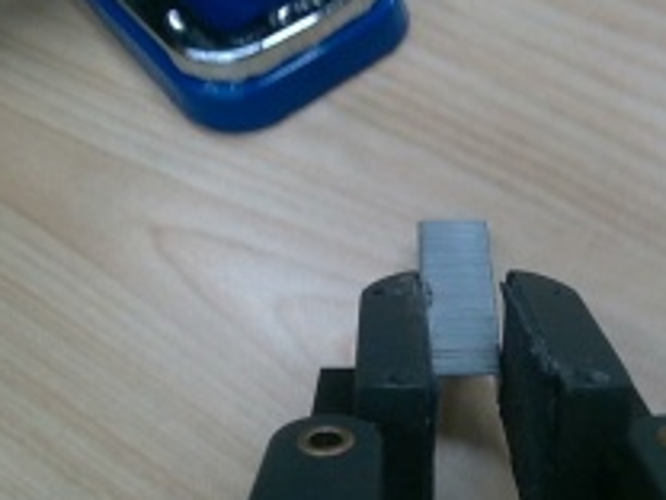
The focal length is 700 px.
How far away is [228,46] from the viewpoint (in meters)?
0.147

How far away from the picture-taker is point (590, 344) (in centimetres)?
7.6

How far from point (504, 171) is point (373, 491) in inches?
3.81

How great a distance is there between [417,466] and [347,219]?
0.246ft

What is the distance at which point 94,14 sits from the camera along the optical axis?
18.1 cm

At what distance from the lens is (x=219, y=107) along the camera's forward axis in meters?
0.151

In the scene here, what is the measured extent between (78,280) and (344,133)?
0.202 ft

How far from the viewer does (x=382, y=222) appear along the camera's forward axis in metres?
0.139

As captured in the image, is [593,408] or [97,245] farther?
[97,245]

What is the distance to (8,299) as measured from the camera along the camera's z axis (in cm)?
13.9

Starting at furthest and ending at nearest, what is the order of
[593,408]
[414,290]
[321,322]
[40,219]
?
[40,219], [321,322], [414,290], [593,408]

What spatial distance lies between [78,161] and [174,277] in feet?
0.125

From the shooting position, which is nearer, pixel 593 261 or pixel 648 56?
pixel 593 261

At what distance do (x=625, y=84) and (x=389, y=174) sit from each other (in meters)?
0.058

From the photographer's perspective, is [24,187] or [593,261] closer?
[593,261]

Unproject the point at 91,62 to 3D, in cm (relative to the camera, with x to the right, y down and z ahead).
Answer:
(-5.5, -4.3, 17.2)

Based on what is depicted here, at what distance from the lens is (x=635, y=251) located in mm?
129

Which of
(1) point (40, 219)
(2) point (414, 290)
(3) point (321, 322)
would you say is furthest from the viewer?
(1) point (40, 219)

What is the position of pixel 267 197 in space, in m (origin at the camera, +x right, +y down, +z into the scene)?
(-0.013, -0.011, 0.146)

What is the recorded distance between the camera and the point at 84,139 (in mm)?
159

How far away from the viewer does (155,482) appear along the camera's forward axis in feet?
0.382

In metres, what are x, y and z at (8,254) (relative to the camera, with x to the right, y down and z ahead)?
(-0.063, 0.001, 0.145)

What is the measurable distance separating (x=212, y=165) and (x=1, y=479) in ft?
0.233
